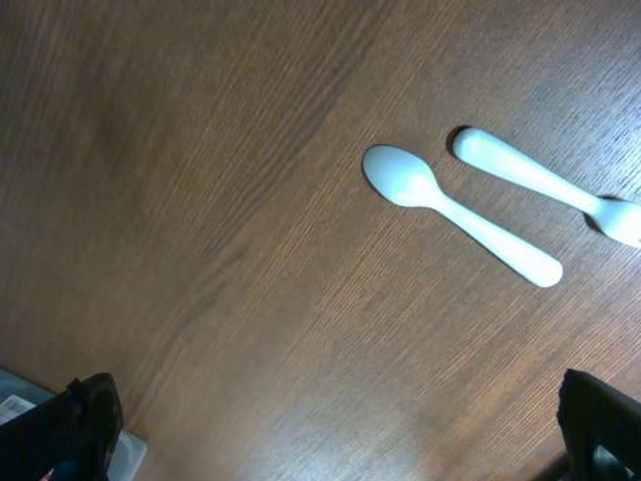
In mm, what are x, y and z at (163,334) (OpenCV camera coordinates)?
(-130, 78, 361)

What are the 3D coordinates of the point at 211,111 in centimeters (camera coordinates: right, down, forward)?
(-7.3, -8.7, 29.2)

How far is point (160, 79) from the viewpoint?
11.39 inches

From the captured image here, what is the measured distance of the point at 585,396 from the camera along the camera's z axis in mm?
84

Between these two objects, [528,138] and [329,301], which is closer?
[528,138]

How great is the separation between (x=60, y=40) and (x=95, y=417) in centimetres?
29.3

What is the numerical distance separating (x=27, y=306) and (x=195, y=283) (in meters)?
0.156

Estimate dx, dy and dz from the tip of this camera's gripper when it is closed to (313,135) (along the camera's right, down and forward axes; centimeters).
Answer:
(-0.6, -10.4, 19.5)

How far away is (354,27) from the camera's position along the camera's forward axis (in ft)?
0.867

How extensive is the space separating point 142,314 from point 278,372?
0.121 m

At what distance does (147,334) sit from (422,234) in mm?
238

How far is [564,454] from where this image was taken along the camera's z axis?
35.4 centimetres

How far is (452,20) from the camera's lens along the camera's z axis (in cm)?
25.6

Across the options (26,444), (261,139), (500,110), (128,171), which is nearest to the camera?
(26,444)

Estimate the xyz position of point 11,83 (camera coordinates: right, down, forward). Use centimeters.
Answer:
(-21.6, -11.0, 30.4)

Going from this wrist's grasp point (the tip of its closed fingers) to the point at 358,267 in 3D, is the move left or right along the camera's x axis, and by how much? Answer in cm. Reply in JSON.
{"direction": "right", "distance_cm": 2.6}

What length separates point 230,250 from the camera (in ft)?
1.071

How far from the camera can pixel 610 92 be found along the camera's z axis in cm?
25.8

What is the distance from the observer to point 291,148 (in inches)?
11.59

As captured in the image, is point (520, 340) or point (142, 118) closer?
point (142, 118)

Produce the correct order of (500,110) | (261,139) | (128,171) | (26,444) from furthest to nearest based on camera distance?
(128,171), (261,139), (500,110), (26,444)

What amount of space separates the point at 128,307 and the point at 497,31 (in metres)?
0.334

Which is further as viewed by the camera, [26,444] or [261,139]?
[261,139]

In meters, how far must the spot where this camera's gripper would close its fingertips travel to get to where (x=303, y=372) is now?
0.272

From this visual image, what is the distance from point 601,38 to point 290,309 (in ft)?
0.888

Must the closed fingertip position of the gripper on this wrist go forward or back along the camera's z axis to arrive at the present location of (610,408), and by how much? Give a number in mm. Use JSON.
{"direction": "back", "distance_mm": 18}

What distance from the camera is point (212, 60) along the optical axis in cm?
28.1
